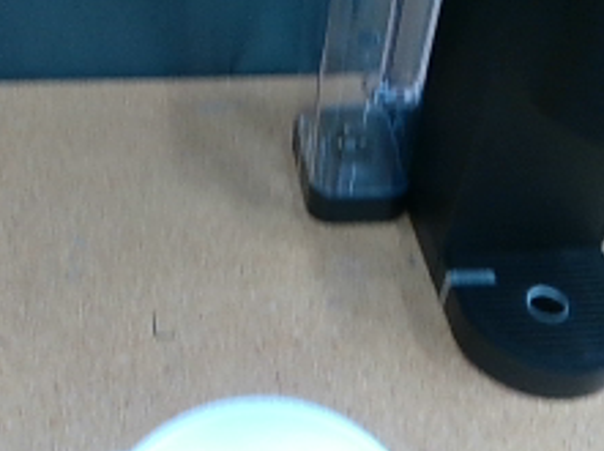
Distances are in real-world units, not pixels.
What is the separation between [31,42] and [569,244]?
47.8 cm

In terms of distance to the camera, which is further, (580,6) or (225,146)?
(225,146)

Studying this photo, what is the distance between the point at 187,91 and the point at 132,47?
62 millimetres

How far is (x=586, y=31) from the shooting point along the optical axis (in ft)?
1.258

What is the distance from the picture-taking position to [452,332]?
1.844 feet

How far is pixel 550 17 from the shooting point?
41.0cm

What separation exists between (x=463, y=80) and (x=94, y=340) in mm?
285

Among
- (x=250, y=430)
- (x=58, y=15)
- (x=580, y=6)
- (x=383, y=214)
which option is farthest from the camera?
(x=58, y=15)

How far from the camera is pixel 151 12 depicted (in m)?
0.736

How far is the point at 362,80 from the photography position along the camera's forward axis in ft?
1.796

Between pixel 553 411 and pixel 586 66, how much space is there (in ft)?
0.762

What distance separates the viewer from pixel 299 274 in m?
0.593

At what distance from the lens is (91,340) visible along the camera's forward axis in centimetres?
53.4

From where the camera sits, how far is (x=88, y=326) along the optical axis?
54.3cm

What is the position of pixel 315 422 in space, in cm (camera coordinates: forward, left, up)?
(19.4, -0.3, -4.6)

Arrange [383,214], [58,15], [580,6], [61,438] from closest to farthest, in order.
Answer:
1. [580,6]
2. [61,438]
3. [383,214]
4. [58,15]

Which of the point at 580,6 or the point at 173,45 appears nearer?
the point at 580,6

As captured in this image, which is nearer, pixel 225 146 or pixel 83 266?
pixel 83 266

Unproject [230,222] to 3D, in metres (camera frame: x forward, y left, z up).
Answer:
(0.628, 0.054, 0.002)

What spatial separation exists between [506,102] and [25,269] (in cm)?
33.6

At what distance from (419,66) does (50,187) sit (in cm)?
30.3

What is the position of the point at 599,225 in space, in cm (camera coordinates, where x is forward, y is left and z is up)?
(57.8, -20.4, 0.0)

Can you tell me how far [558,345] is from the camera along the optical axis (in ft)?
1.724
